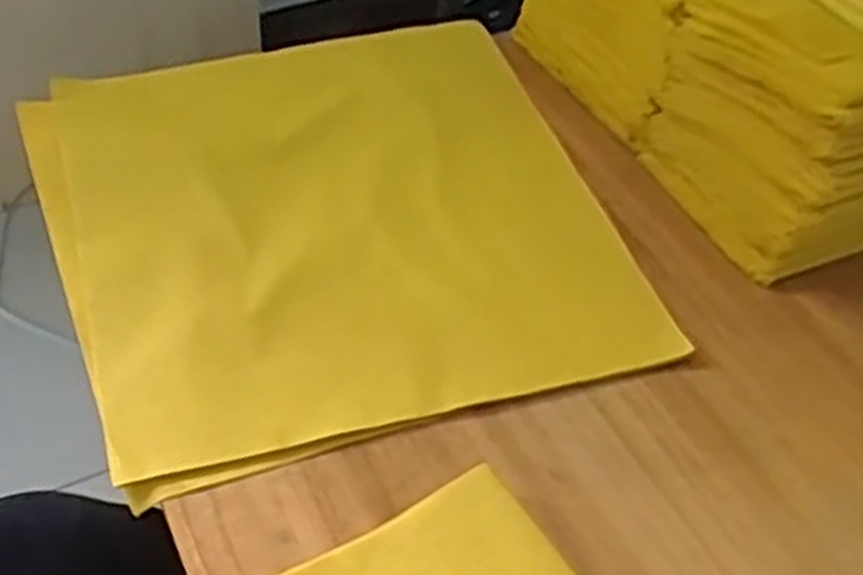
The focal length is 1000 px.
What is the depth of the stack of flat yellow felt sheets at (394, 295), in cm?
58.1
